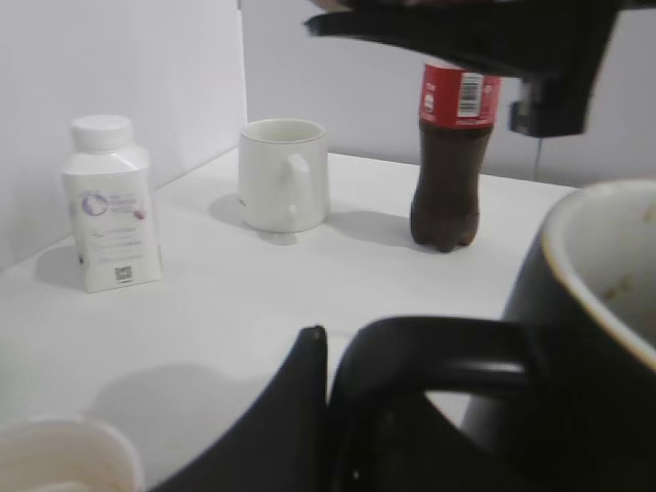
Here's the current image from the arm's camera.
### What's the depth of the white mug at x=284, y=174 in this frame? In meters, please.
0.449 meters

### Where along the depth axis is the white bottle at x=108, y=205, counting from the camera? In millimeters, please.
360 millimeters

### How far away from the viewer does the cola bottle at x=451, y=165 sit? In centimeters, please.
42.6 centimeters

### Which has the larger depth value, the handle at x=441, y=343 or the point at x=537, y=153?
the point at x=537, y=153

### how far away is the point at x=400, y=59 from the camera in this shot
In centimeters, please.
65.0 centimeters

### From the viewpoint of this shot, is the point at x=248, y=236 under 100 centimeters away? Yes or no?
yes

